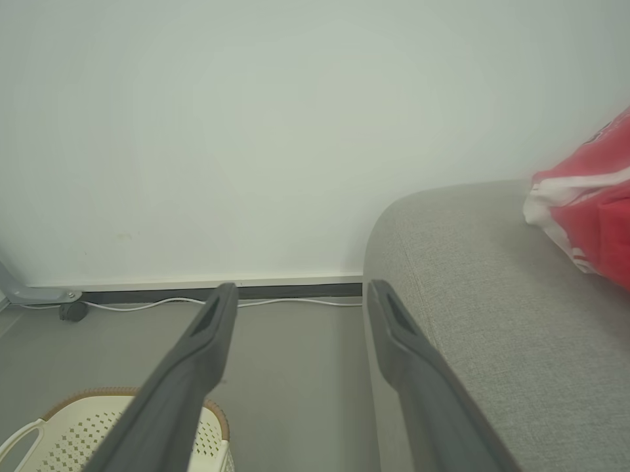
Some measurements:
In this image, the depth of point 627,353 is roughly 21 centimetres.
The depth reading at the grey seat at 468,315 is 28 centimetres.
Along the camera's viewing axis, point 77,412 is 45 centimetres out.
